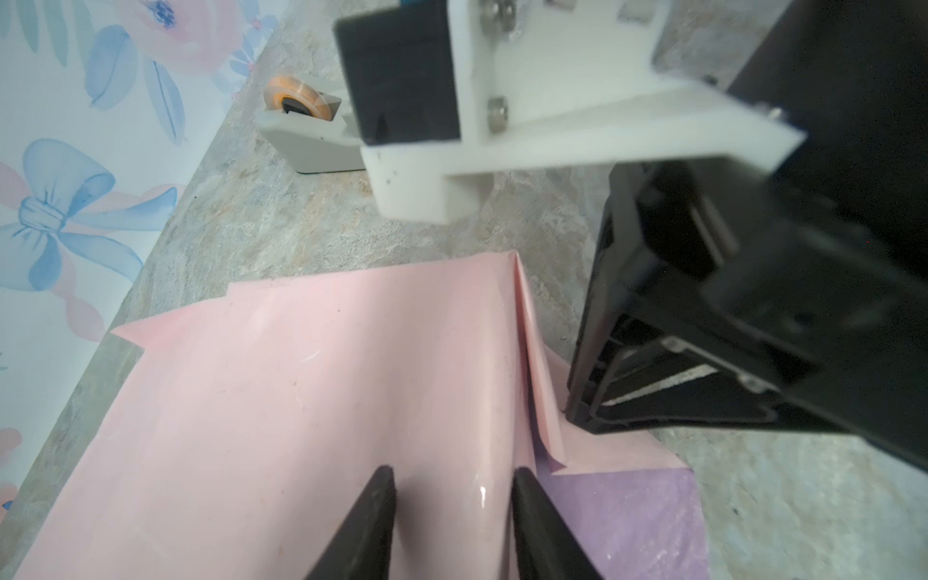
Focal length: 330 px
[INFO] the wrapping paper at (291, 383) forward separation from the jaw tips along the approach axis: 3.5 cm
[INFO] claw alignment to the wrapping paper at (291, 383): Left: 6.4 cm, up: 0.3 cm
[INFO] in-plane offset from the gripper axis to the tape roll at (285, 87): Left: 13.2 cm, up: 10.8 cm
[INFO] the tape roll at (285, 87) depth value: 24.9 cm
